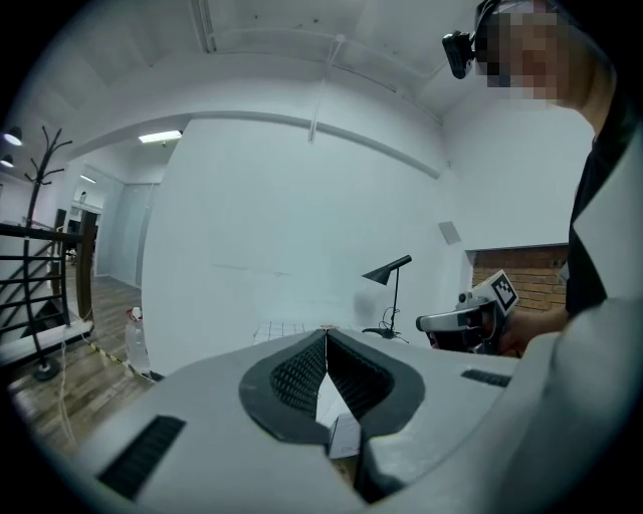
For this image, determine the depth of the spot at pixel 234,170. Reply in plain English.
82.6 cm or so.
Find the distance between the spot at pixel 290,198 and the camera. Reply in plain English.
90.5 cm, roughly.
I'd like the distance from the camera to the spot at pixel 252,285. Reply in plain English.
It's about 84.2 cm away.
